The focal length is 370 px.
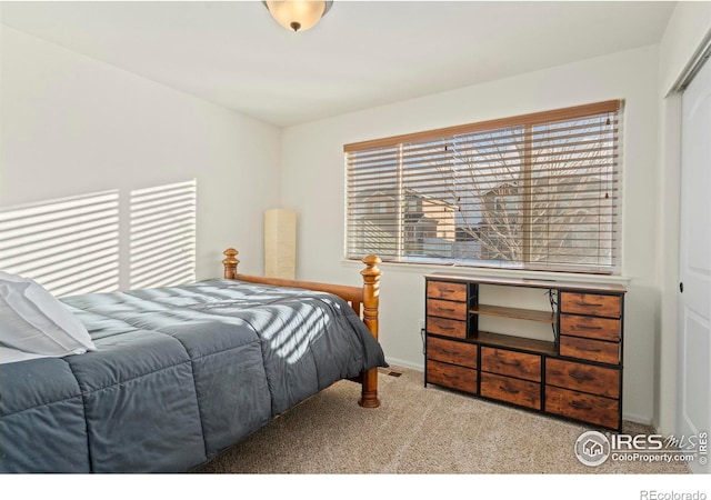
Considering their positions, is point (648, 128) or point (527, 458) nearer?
point (527, 458)

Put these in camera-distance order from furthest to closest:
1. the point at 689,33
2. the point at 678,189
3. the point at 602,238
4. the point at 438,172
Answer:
the point at 438,172 → the point at 602,238 → the point at 678,189 → the point at 689,33

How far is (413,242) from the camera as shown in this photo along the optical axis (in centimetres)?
339

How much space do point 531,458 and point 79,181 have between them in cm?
321

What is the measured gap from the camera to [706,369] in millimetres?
1680

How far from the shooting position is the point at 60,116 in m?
2.41

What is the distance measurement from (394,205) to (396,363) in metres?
1.46

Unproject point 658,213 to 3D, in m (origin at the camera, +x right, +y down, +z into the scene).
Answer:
(1.87, -0.22, 2.31)

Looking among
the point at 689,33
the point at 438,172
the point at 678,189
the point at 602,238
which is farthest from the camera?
the point at 438,172

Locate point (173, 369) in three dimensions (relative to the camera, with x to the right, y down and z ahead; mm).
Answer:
(-670, 441, 1382)

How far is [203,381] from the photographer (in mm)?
1463

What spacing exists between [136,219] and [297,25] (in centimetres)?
195

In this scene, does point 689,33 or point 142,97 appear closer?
point 689,33

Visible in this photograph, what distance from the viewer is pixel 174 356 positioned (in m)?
1.41

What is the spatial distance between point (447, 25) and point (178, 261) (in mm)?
2647

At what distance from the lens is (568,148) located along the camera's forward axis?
8.70 ft

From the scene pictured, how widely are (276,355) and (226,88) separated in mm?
2316

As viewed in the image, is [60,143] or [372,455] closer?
[372,455]

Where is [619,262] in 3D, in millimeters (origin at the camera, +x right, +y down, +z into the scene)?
(1761, 85, 2498)

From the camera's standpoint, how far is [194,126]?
10.7 feet

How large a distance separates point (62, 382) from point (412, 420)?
6.07 feet

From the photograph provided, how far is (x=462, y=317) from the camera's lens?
2.72 metres

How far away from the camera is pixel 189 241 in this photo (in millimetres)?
3242
